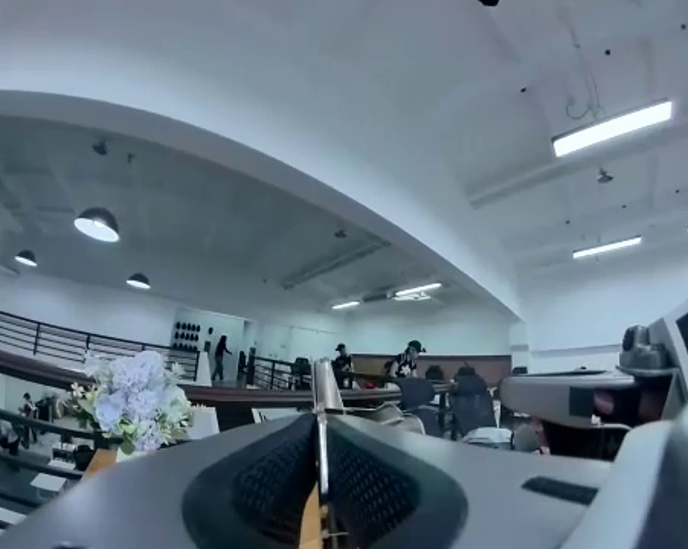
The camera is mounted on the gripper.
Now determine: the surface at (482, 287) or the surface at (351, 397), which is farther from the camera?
surface at (482, 287)
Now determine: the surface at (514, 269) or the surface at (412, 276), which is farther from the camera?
surface at (412, 276)
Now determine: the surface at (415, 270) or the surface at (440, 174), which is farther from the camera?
surface at (415, 270)
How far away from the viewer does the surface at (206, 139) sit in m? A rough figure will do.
1.0
